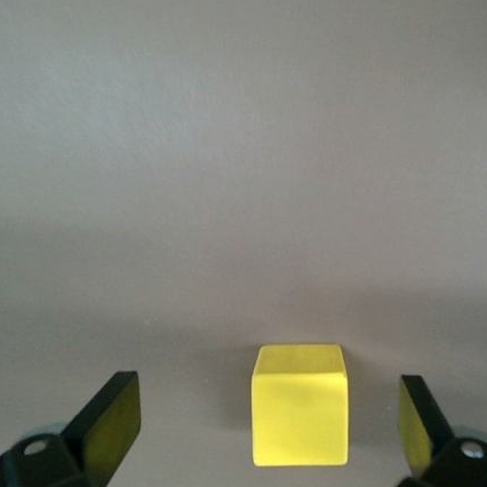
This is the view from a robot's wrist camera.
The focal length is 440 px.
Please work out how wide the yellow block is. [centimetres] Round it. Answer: 5
